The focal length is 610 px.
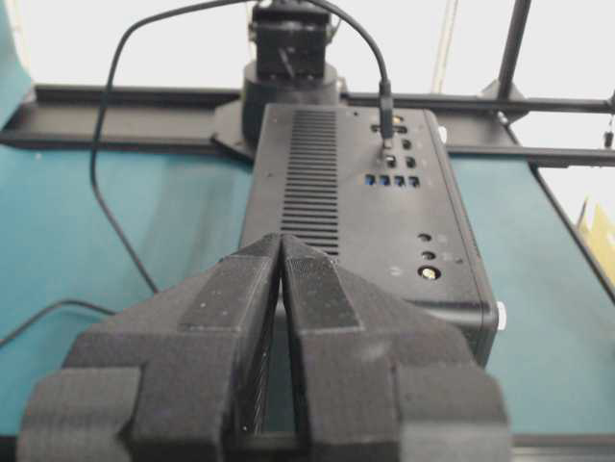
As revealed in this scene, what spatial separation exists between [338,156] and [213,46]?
3.144 ft

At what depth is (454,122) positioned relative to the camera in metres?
0.925

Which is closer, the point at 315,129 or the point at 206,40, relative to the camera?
the point at 315,129

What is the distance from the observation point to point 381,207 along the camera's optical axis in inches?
13.24

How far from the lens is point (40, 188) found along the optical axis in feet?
2.434

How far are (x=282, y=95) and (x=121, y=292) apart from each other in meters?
0.307

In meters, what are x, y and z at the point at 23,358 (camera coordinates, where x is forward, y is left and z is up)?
(0.510, 0.229, -0.110)

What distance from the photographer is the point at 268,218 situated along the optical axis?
1.062ft

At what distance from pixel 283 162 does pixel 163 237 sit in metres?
0.319

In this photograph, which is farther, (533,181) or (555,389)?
(533,181)

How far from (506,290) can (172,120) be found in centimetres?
54.2

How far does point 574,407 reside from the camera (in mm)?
479

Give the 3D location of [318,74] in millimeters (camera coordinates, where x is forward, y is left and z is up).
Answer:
(748, -27, 186)

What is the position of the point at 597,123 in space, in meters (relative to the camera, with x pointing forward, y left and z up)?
(0.958, -0.474, 0.163)

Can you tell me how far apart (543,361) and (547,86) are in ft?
2.870

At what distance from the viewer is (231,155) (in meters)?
0.808

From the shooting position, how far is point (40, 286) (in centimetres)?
58.9

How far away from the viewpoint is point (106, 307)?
0.566m

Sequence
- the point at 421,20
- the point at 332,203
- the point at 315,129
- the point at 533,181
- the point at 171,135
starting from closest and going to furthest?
the point at 332,203 → the point at 315,129 → the point at 533,181 → the point at 171,135 → the point at 421,20

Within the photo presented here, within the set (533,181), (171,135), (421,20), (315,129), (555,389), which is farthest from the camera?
(421,20)

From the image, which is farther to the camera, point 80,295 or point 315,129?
point 80,295

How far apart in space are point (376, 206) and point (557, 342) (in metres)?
0.299

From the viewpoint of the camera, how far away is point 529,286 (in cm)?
60.5
